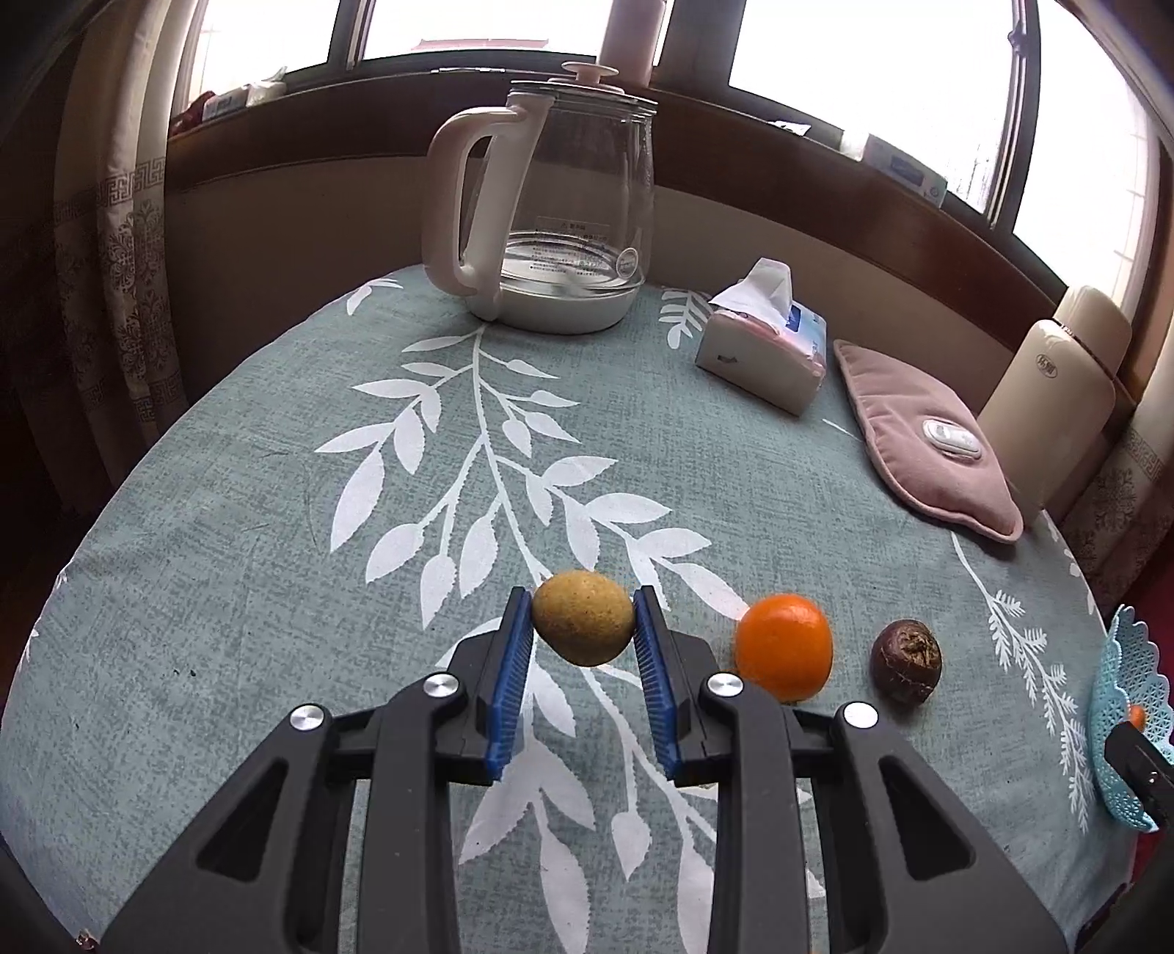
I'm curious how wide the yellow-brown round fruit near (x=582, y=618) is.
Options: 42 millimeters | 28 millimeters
28 millimeters
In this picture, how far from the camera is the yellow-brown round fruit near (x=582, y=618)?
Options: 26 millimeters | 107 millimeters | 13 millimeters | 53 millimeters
107 millimeters
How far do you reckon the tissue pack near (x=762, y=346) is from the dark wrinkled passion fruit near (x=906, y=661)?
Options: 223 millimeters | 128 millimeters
223 millimeters
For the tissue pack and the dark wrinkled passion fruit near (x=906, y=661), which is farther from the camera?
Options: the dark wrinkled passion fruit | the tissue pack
the tissue pack
